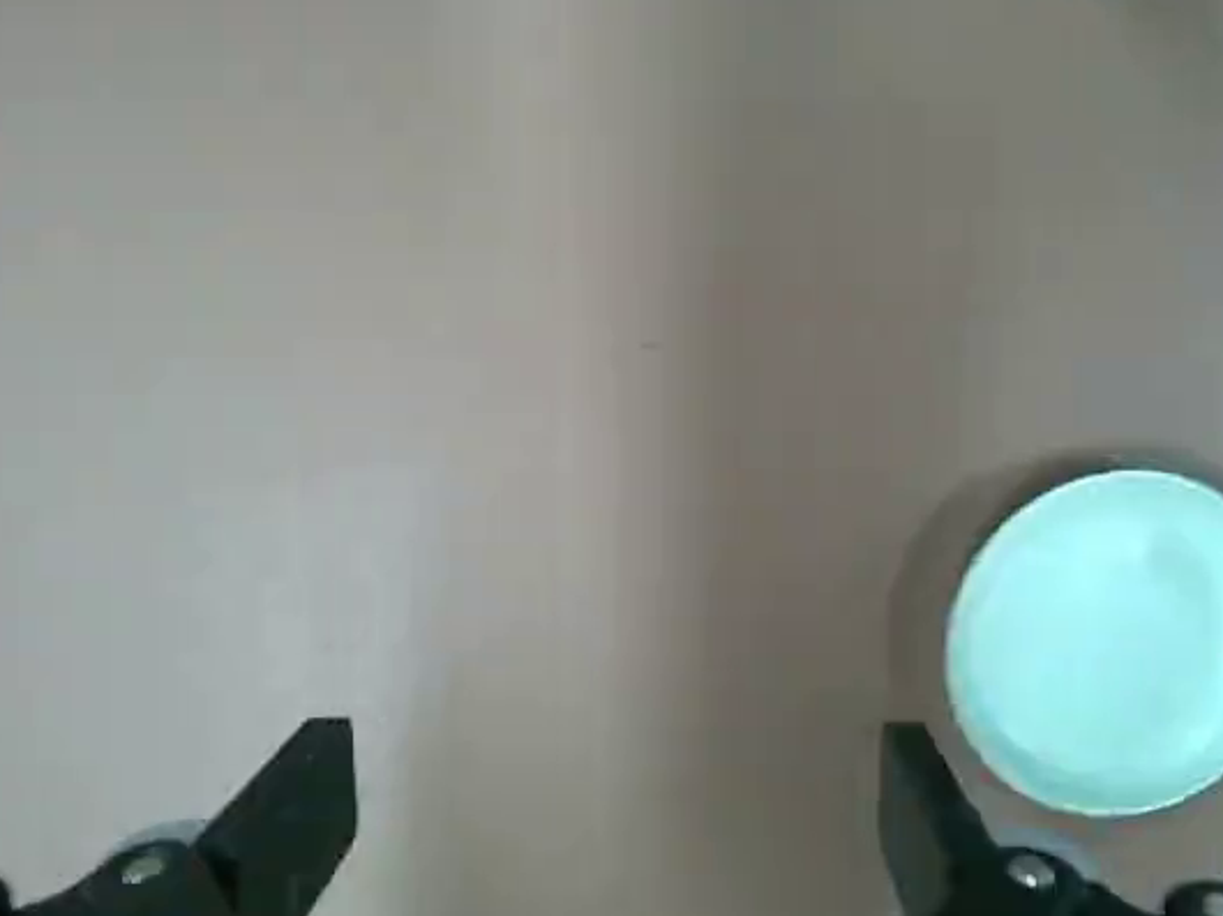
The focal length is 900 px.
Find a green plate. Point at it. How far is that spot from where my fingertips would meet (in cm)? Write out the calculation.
Where the fingertips would meet: at (623, 734), depth ≈ 15.6 cm
Green plate: at (1115, 640), depth ≈ 51.0 cm
Forward = object depth − fingertip depth = 51.0 − 15.6 = 35.4 cm
Right of the fingertips ≈ 26.3 cm
Down from the fingertips ≈ 6.2 cm
Total distance = √(forward² + right² + down²) = √(35.4² + 26.3² + 6.2²) = 44.5 cm
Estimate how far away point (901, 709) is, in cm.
51.4
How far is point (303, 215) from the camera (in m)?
0.47
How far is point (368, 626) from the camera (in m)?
0.49
